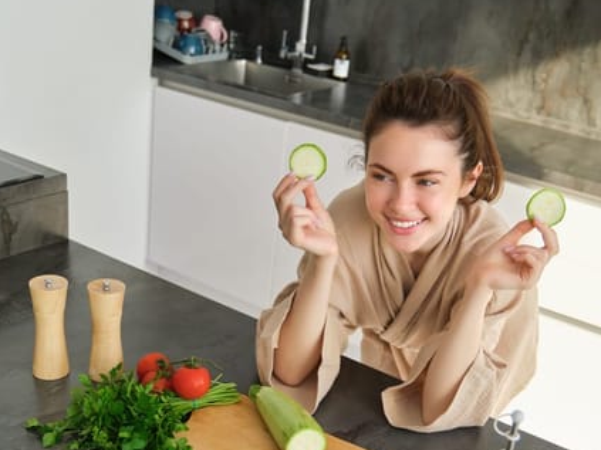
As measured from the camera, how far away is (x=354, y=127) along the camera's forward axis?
264 cm

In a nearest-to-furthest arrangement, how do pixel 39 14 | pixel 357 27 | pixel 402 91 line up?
pixel 402 91
pixel 39 14
pixel 357 27

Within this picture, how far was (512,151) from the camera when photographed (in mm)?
2561

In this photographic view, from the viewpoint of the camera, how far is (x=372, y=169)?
1315mm

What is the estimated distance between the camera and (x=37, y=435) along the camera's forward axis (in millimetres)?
1127

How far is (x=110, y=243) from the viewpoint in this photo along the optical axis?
3.11m

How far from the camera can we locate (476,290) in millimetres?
1227

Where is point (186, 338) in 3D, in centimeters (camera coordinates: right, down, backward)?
(-18, 18, -140)

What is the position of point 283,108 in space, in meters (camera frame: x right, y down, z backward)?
(-0.05, -0.36, -2.77)

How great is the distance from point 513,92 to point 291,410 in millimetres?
2052

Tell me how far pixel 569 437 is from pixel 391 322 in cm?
126

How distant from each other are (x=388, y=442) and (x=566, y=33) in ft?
6.38

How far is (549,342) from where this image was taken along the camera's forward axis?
2.45 meters

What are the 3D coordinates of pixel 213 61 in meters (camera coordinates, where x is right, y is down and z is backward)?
(-0.32, -0.60, -3.26)

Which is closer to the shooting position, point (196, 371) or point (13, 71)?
point (196, 371)

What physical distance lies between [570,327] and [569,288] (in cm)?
11

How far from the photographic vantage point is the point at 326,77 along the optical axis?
10.5ft

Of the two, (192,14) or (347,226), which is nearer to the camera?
(347,226)

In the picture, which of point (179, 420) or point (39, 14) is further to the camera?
point (39, 14)

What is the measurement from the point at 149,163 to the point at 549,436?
164cm

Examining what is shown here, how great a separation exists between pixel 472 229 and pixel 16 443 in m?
0.75

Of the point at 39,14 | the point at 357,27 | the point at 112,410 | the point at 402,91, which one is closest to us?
the point at 112,410

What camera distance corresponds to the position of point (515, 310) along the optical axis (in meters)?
1.34
